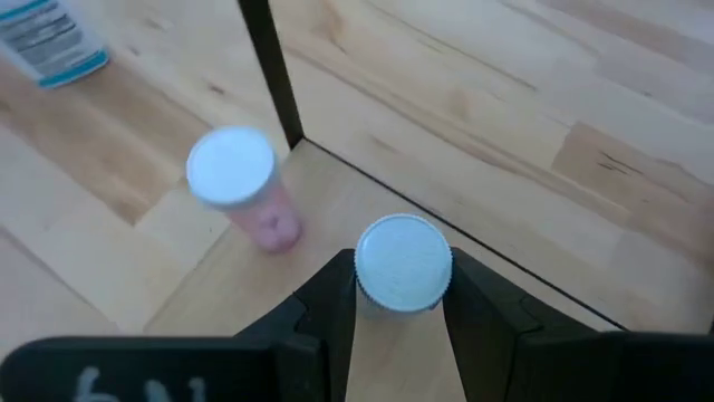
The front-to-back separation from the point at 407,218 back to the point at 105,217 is 12 cm.
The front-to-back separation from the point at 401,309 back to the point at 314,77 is 16 cm.
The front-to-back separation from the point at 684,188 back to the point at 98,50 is 3 cm.
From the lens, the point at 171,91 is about 25 cm away.
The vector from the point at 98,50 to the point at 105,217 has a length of 12 cm.
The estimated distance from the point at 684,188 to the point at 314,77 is 24 cm.
